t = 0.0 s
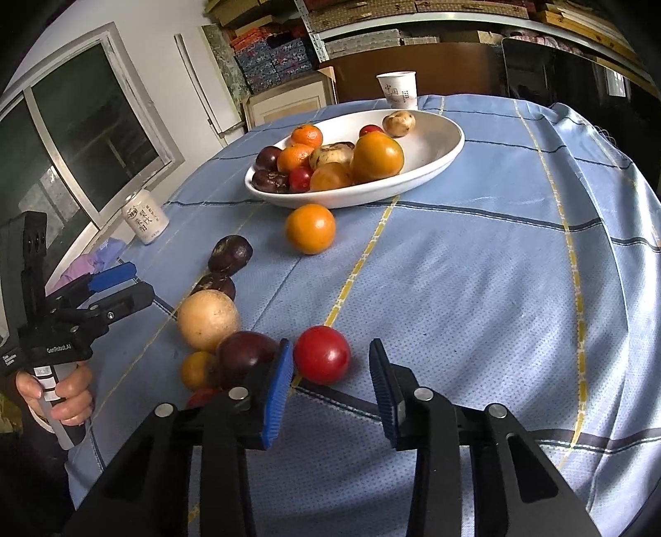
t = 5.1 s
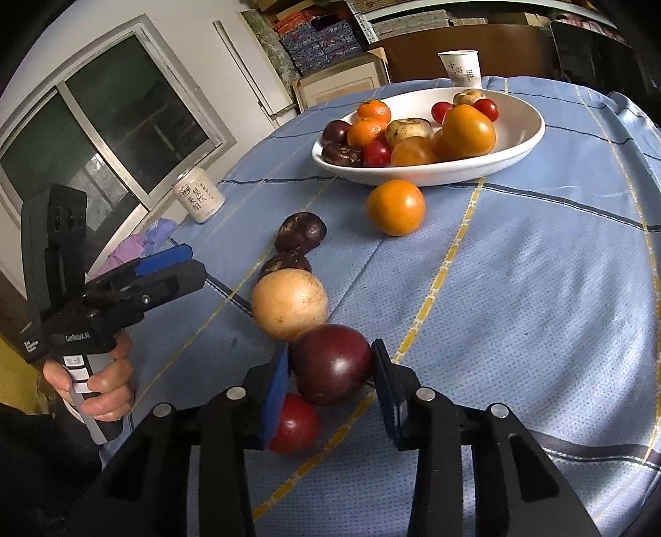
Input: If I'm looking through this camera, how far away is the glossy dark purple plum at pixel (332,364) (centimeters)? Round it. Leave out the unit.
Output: 10
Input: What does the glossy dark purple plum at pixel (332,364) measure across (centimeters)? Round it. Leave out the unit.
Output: 4
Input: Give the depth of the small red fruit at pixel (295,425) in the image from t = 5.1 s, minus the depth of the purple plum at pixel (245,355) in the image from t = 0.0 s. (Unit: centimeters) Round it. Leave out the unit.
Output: -2
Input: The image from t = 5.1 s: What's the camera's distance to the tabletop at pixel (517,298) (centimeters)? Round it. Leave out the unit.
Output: 11
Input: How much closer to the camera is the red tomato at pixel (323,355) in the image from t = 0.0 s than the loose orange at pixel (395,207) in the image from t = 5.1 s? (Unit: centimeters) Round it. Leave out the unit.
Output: 3
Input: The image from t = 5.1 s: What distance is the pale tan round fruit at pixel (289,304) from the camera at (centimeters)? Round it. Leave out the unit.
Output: 14
